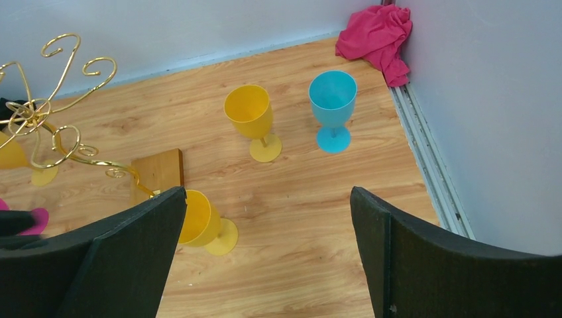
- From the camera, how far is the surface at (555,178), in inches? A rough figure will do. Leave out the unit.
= 14
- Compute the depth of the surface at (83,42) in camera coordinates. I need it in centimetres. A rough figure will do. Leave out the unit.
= 72
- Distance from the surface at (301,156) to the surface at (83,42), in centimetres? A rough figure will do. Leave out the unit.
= 64
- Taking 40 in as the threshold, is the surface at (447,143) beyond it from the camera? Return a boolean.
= False
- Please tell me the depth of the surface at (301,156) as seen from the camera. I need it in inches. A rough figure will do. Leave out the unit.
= 24
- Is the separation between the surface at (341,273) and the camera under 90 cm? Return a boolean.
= True
